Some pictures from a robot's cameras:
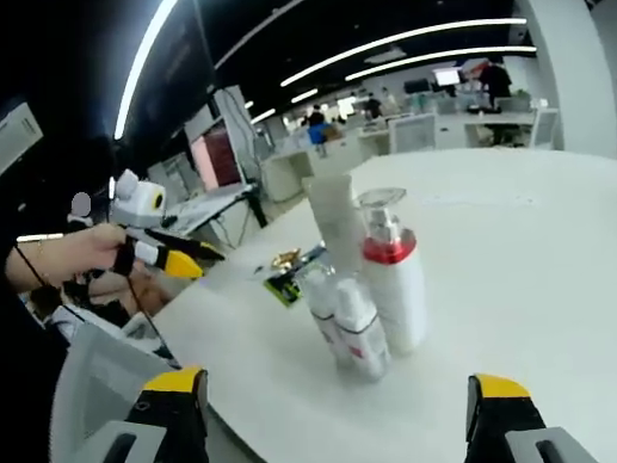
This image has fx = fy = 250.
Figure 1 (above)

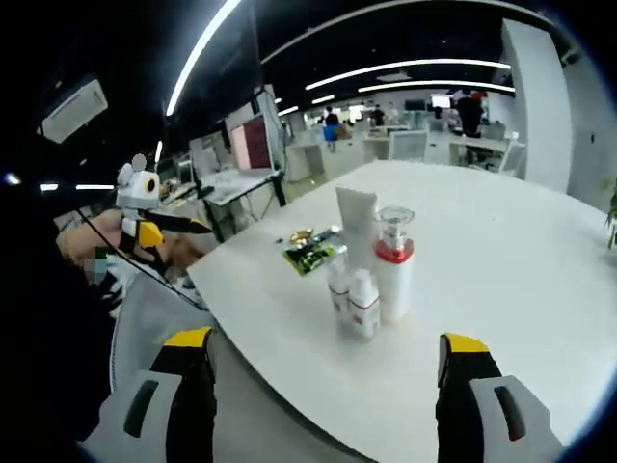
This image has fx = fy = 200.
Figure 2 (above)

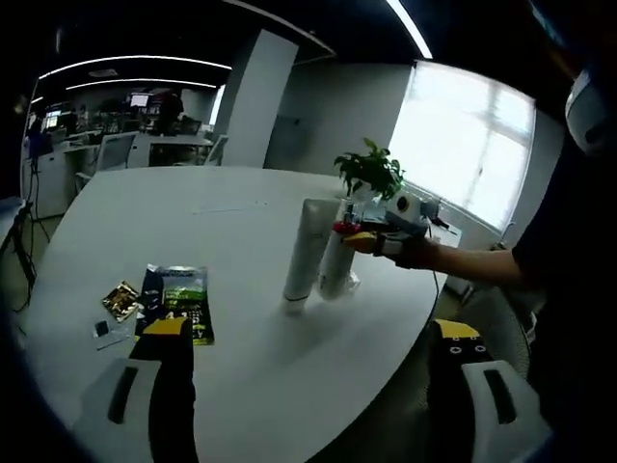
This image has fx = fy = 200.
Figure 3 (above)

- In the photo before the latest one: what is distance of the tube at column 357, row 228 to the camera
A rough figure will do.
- About 237 millimeters.
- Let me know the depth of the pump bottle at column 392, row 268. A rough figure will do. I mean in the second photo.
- About 210 millimeters.
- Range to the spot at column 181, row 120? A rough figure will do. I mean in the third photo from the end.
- About 717 millimeters.
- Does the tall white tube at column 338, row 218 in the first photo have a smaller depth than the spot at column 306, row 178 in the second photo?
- Yes.
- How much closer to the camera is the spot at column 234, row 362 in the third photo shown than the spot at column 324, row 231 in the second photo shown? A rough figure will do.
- 332 millimeters.
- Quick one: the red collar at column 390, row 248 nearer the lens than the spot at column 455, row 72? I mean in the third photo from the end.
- Yes.
